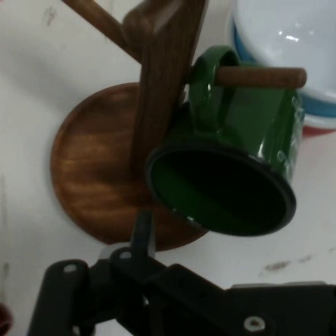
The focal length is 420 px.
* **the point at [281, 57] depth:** 14.4 inches.
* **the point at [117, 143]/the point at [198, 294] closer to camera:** The point at [198, 294].
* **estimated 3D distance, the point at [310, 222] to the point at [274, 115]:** 5.5 inches.
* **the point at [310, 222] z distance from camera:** 12.8 inches.
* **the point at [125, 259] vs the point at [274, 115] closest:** The point at [125, 259].
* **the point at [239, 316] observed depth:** 3.8 inches.
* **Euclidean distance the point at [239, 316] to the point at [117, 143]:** 8.5 inches.
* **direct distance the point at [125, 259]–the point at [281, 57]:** 11.3 inches.
